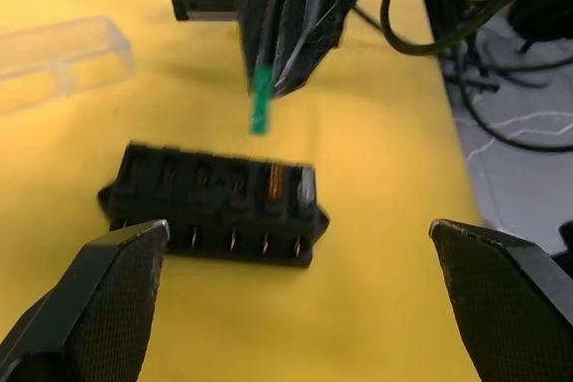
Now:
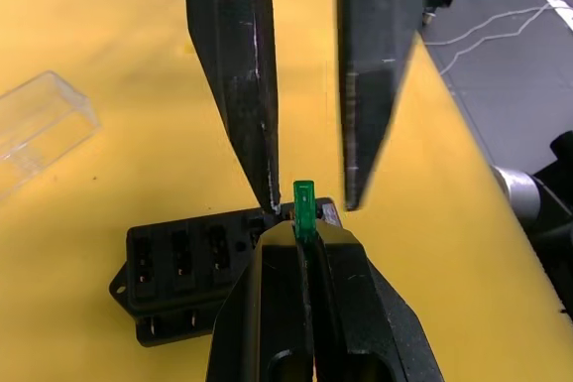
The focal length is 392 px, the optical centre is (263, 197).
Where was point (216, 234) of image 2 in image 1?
[203, 169]
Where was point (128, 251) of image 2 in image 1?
[122, 162]
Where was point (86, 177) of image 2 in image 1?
[108, 108]
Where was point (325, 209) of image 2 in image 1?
[304, 174]
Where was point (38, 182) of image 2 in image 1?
[65, 101]
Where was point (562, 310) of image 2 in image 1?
hidden
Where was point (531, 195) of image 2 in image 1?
hidden
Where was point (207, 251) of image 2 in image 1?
[190, 177]
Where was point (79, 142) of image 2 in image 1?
[111, 80]
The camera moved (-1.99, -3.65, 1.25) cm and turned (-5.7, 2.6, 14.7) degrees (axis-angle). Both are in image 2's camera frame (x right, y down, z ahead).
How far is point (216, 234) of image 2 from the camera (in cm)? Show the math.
In image 1: (203, 169)
Lens distortion: small
Without the rotation = (203, 169) rotated by (5.7, -2.6, -14.7) degrees = (174, 148)
Parallax in y = 148 - 234 = -86 px
Pixels from centre = 148 - 197 = -49 px
Depth = (focal length * move down - pixels from centre * move ahead) / parallax = (392 * (-3.65) - (-49) * 1.25) / (-86) = (-1430.8 - (-61.25)) / (-86) = -1369.55 / (-86) = 15.9 cm
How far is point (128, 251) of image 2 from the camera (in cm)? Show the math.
In image 1: (122, 162)
Lens distortion: small
Without the rotation = (122, 162) rotated by (5.7, -2.6, -14.7) degrees = (91, 162)
Parallax in y = 162 - 251 = -89 px
Pixels from centre = 162 - 197 = -35 px
Depth = (focal length * move down - pixels from centre * move ahead) / parallax = (392 * (-3.65) - (-35) * 1.25) / (-89) = (-1430.8 - (-43.75)) / (-89) = -1387.05 / (-89) = 15.6 cm
